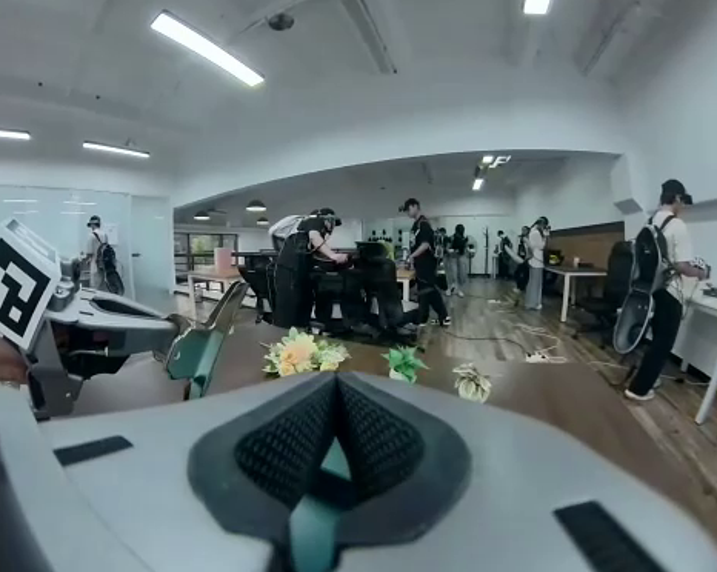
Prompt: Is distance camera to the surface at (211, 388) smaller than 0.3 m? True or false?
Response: false

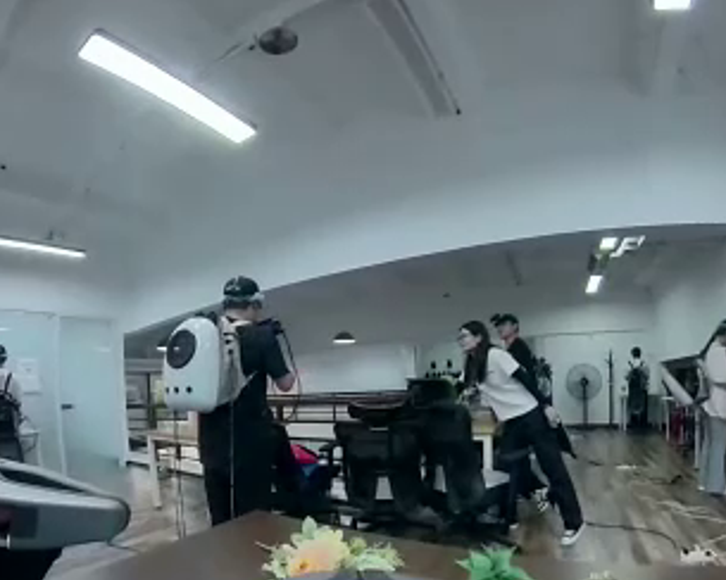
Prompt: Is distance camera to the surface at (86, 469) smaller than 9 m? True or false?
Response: true

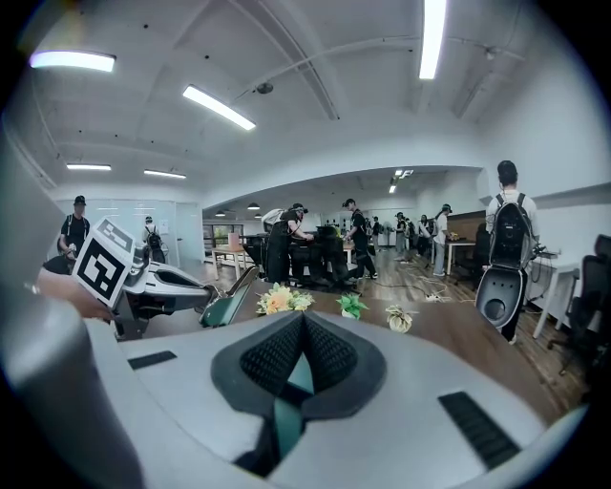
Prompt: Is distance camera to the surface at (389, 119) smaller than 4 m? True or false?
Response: true

